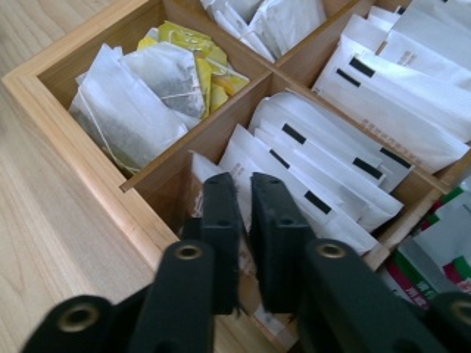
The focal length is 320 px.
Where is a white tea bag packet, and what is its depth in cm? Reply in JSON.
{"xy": [161, 62], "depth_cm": 13.4}
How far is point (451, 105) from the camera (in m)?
0.108
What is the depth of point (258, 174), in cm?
10.4
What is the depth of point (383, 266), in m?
0.095
